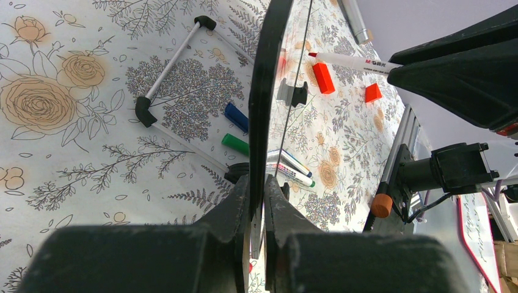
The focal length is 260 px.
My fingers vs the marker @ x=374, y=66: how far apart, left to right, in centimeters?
9.0 to the right
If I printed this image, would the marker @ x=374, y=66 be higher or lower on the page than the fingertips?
higher
